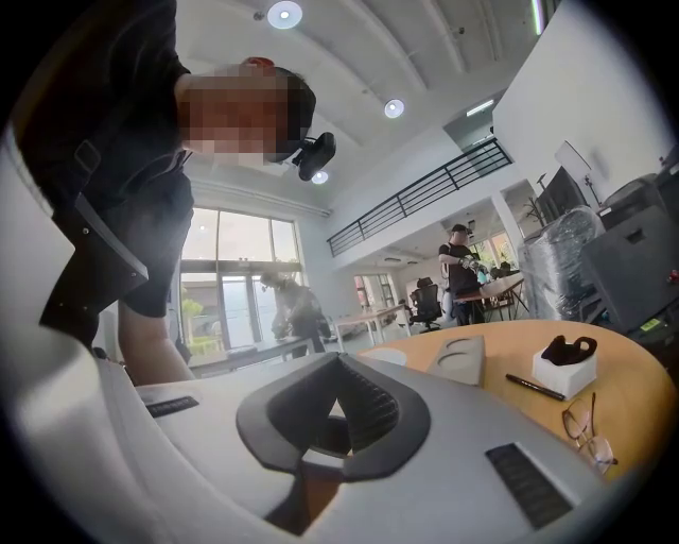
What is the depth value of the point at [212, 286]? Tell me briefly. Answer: It's 4.12 meters away.
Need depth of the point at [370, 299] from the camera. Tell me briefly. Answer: Its depth is about 8.48 meters.
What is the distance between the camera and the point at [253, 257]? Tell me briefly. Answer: I'd say 5.32 meters.
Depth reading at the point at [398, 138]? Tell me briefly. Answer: Roughly 5.01 meters.
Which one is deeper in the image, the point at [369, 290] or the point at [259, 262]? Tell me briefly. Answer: The point at [369, 290] is further.
